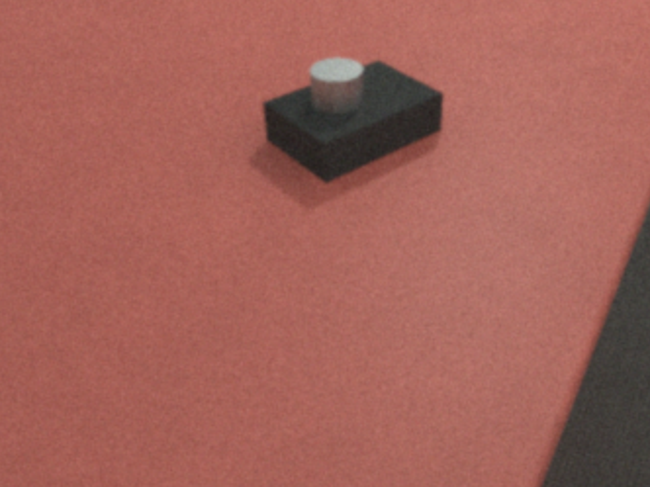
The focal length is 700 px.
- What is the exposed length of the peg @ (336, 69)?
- Roughly 2.2 cm
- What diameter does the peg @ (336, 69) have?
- Roughly 3.2 cm
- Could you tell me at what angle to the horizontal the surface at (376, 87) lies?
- Roughly 0 degrees
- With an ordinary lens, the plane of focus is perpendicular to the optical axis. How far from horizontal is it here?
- Roughly 50 degrees
